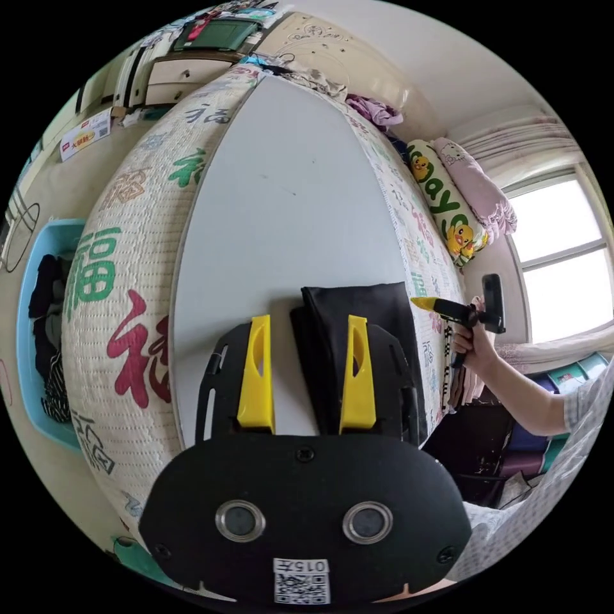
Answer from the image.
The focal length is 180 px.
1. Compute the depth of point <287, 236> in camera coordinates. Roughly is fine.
23 cm
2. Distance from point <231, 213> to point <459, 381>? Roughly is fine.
81 cm
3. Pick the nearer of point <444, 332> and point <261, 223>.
point <261, 223>
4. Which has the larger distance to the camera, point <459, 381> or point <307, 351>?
point <459, 381>
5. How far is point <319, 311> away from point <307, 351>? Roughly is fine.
5 cm
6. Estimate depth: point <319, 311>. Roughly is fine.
20 cm
